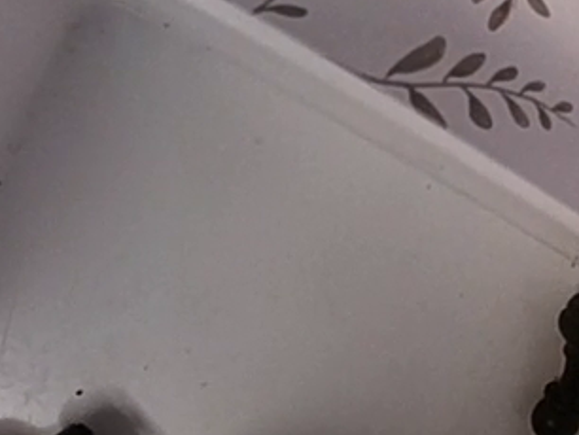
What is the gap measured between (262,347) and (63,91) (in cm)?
4.6

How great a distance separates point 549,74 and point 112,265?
7.0 centimetres

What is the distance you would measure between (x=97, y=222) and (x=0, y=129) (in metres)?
0.02

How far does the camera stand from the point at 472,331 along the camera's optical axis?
0.10 meters

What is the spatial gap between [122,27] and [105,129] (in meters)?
0.01

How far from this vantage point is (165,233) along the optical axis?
0.292ft

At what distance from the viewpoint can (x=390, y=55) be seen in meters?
0.09

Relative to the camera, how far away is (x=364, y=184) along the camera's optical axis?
89mm

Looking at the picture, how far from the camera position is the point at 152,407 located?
9.4cm

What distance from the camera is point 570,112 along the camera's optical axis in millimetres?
92

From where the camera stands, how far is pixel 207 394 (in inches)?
3.70

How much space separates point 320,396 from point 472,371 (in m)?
0.02

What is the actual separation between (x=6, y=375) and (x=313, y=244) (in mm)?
51

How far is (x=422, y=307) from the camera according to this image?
3.68 inches

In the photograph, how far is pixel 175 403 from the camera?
9.4cm

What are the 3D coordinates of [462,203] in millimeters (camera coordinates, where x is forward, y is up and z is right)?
(91, 2, 25)

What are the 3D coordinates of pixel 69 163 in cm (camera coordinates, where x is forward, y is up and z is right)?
(8.7, 0.7, -3.1)

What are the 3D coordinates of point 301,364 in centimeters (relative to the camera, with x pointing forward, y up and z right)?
(9.4, -2.2, 0.2)
